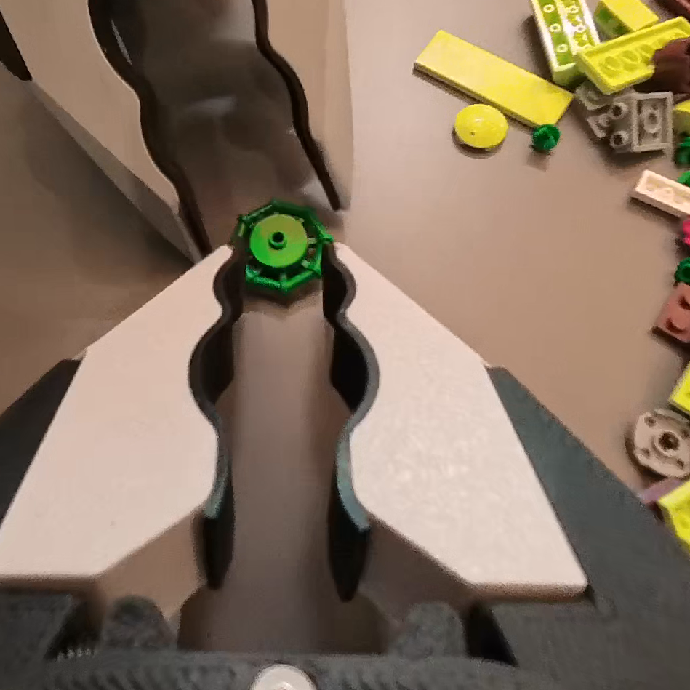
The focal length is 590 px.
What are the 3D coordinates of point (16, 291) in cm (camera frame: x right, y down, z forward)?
(-9.8, -1.6, 16.3)

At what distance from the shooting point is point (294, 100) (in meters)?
0.149

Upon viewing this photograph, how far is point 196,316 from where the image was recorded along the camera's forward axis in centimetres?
10.2

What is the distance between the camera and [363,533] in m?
0.073

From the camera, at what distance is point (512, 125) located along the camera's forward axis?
0.605 ft

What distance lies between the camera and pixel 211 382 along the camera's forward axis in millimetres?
102

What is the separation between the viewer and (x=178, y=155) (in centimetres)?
17.7

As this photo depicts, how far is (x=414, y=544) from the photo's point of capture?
0.070 m

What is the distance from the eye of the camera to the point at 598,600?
0.067 m

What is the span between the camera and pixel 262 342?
0.162 meters
